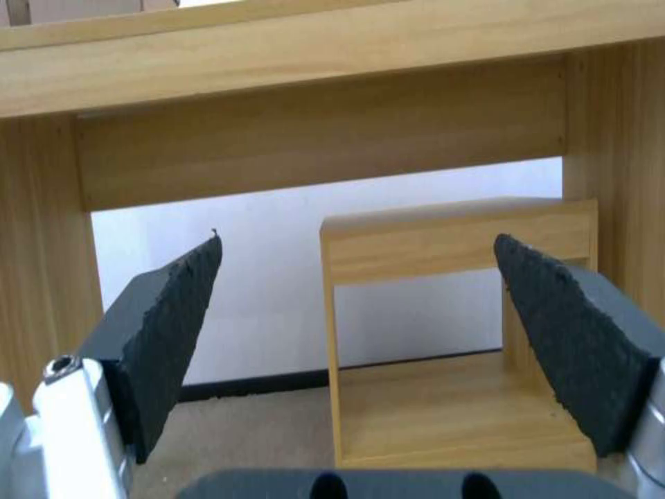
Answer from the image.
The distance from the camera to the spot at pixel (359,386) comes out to 101.8 cm.
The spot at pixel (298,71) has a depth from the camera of 51.6 cm.
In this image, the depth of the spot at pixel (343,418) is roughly 88.8 cm.
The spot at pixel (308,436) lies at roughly 99.7 cm from the camera.
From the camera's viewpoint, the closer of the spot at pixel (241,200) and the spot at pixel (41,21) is the spot at pixel (41,21).
